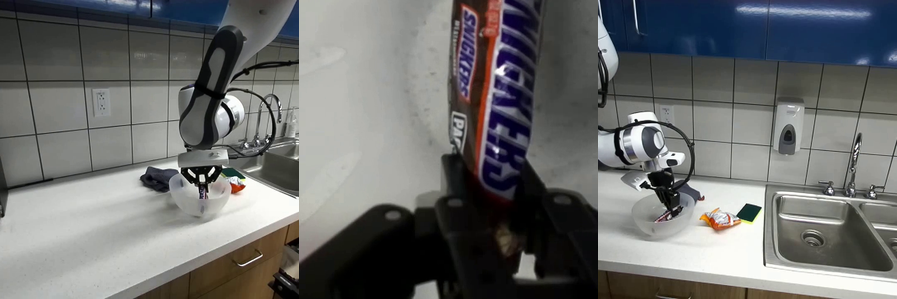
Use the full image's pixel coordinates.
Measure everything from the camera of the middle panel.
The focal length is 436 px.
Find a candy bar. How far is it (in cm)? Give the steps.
Position in the image: (502, 63)
Edge pixels: (449, 58), (536, 68)
Size in the image = sqrt((536 - 449)**2 + (68 - 58)**2) = 88 px
Real size ~ 3.0 cm
Depth = focal length * real size / size in the image = 436 * 3.0 / 88 = 14.9 cm
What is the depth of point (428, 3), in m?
0.189
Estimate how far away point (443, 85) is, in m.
0.207
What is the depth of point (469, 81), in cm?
14.5
